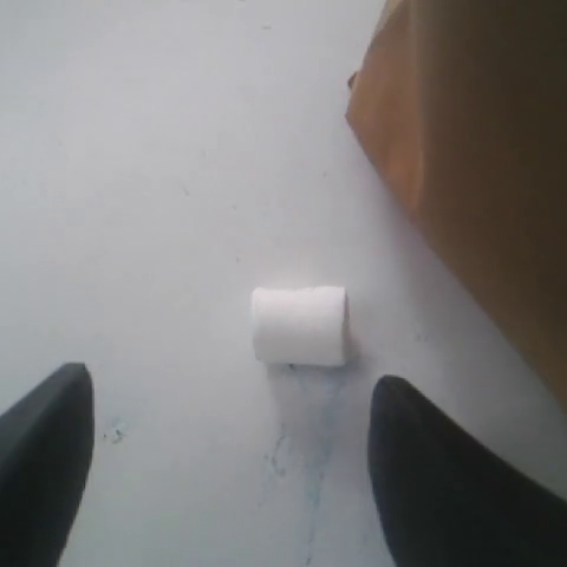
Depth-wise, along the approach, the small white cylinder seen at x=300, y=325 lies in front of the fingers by 3.7 cm.
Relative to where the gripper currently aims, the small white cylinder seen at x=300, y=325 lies 1.8 cm right and 0.2 cm up.
